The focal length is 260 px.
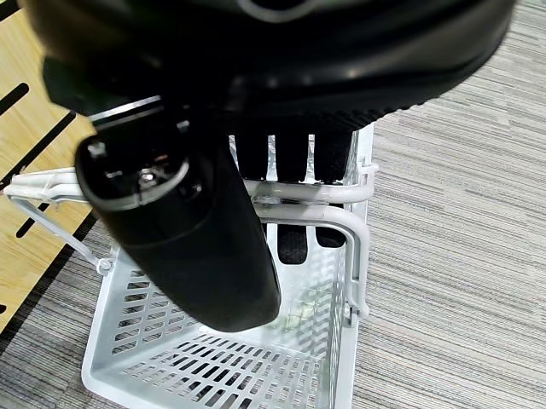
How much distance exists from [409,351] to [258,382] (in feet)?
1.436

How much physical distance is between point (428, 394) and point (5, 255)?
855mm

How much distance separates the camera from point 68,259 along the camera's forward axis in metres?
0.654

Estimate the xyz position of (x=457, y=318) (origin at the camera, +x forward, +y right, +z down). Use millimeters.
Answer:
(609, 439, 250)

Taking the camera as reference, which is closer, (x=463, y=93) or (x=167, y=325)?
(x=167, y=325)

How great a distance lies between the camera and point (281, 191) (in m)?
0.106

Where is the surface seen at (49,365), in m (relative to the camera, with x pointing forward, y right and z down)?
(0.541, -0.476, 0.327)

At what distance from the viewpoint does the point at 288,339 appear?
1.335 feet

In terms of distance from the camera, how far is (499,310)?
0.619 metres

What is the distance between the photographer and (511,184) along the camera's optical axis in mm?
826

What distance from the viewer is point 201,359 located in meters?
0.329

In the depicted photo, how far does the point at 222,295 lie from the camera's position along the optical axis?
8.2cm

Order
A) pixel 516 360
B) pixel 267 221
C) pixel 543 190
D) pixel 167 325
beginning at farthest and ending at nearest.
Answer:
pixel 543 190
pixel 516 360
pixel 167 325
pixel 267 221

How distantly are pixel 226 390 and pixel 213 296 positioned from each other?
26.2 cm

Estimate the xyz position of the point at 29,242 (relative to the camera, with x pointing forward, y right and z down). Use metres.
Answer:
(0.486, -0.462, 0.056)

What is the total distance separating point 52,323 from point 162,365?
473mm

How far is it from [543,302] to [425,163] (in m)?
0.485

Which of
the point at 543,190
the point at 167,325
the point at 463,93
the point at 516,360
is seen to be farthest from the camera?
the point at 463,93

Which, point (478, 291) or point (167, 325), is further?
point (478, 291)

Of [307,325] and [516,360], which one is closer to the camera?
[307,325]

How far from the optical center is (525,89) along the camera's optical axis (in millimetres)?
1101

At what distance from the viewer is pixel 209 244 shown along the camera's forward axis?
68mm

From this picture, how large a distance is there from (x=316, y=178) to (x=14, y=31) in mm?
538
